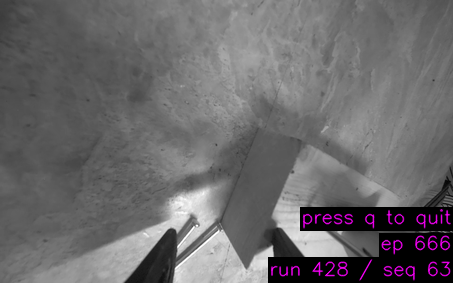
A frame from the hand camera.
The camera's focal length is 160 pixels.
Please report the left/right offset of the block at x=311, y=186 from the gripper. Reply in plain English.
It's 2.2 inches to the right.
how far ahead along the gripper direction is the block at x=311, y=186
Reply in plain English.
Close to 0.6 inches.
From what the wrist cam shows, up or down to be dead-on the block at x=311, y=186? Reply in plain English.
Shift up, then it points at the block at x=311, y=186.
